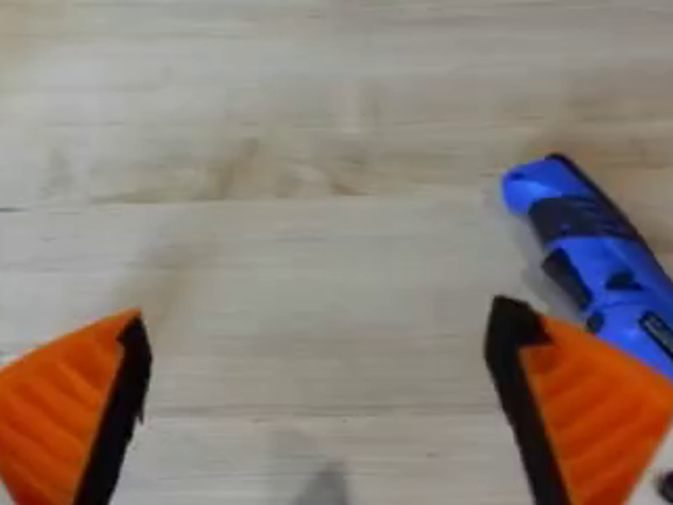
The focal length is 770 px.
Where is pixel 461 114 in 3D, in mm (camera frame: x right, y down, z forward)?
(81, -90, 509)

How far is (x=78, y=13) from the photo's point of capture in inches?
22.39

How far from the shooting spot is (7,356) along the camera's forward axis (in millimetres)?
446

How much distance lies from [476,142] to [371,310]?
13.5 cm

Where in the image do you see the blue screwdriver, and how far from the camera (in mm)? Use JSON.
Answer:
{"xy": [608, 278], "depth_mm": 413}

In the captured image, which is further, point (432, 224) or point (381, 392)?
point (432, 224)

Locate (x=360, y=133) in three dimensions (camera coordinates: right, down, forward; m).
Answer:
(0.015, -0.077, 0.507)

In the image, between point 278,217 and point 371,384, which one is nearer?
point 371,384

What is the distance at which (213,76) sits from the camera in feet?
1.75

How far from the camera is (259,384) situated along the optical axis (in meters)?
0.43

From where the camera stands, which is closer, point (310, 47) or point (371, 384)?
point (371, 384)

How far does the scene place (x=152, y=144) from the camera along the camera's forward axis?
511 millimetres

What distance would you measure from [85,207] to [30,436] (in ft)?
1.24

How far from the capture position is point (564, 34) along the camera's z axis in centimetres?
53.5

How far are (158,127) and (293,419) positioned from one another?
8.78 inches

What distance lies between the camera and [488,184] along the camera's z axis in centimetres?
48.5

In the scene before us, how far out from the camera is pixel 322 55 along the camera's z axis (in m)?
0.54

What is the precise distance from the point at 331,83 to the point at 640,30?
0.692ft
